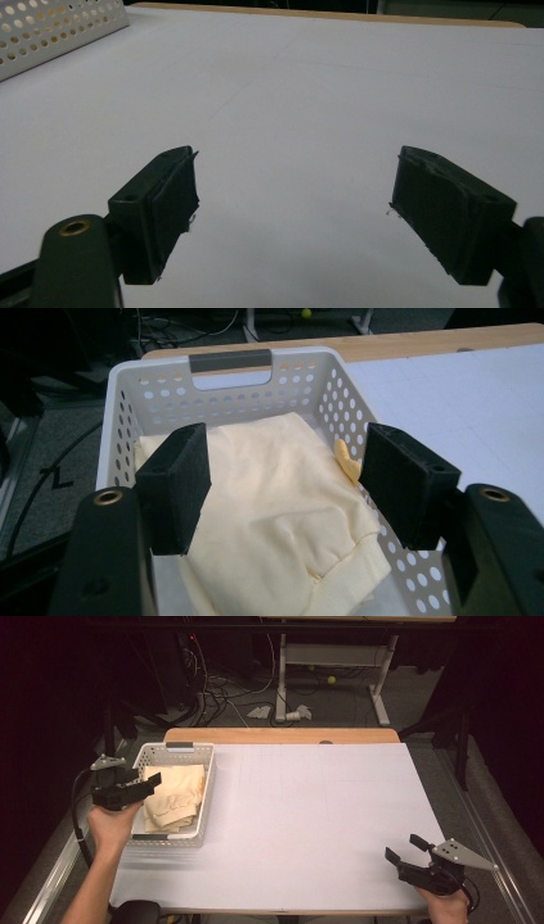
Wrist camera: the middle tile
Would you say the spot at (357, 527) lies more than 8.3 centimetres from where the camera is? yes
Has the basket @ (127, 404) got more than 10 centimetres of space between it and the camera? yes
Can you tell me which is farther away, the spot at (456, 342) or the spot at (506, 499)? spot at (456, 342)
Please estimate how far the spot at (457, 496) lies from the basket @ (127, 404). [centimeters] Digits only. 25.3
Checking: how far is the spot at (292, 592) from my camera right now, in centimeters? Digits only. 16.4
Does the spot at (355, 483) or the spot at (513, 342) sit farther from the camera? spot at (513, 342)
